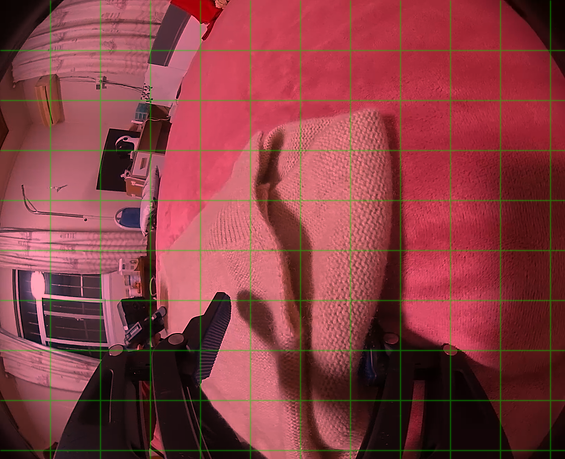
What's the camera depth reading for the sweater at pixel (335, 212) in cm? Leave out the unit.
8.8
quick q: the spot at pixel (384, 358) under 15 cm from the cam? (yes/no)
yes
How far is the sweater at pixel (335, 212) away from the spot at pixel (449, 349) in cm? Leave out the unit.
7.4
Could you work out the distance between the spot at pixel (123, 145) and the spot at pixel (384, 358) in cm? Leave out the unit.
259.4
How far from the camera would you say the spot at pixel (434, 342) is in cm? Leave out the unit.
6.5
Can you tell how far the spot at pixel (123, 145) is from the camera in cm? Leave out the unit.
167.6
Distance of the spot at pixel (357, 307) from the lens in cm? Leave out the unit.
7.6
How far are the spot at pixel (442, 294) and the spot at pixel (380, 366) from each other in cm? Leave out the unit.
3.6
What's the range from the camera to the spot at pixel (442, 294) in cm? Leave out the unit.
6.5
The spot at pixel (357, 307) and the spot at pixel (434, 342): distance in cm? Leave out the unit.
3.9
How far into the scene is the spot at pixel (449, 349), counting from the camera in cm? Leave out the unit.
5.7
